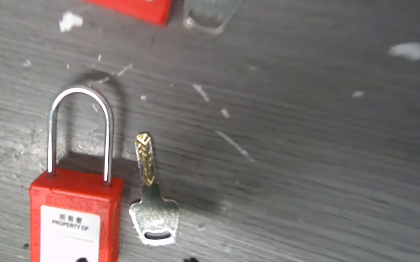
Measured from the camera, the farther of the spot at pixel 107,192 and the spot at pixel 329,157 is the spot at pixel 329,157.
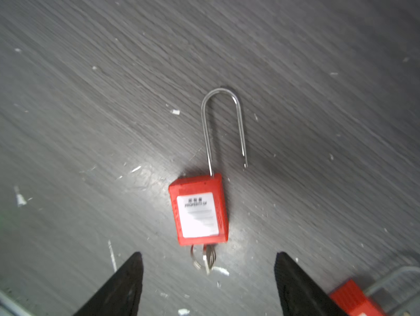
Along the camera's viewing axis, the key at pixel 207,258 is 14.6 cm out.
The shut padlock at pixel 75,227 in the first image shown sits 11.1 cm from the camera.
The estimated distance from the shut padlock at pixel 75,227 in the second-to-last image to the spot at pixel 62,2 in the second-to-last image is 9.3 cm.
